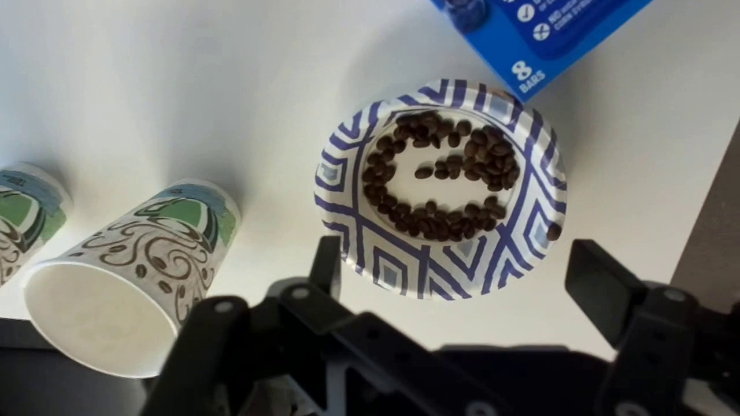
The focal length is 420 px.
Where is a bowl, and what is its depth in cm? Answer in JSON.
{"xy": [425, 269], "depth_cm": 28.1}
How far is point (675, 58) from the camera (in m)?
0.218
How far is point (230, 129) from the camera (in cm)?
27.7
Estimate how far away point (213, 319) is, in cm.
10.2
